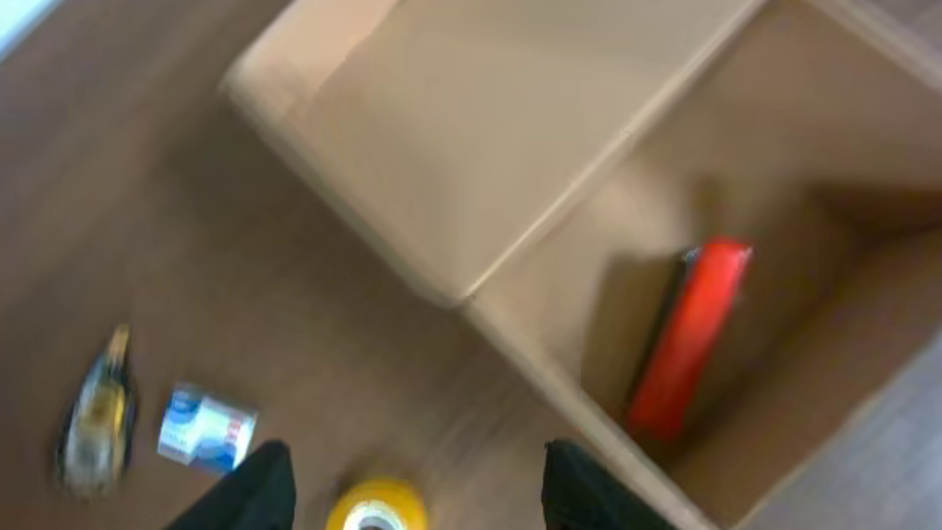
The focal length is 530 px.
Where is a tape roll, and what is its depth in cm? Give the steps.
Position in the image: (378, 516)
Endpoints: (327, 525), (426, 525)
Apparent size = 426 − 327 = 99 px
Actual size ≈ 5.5 cm
Depth = focal length × actual size / apparent size = 530 × 5.5 / 99 = 29.4 cm
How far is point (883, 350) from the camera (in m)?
0.203
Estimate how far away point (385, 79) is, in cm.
24.8
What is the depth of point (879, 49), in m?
0.208
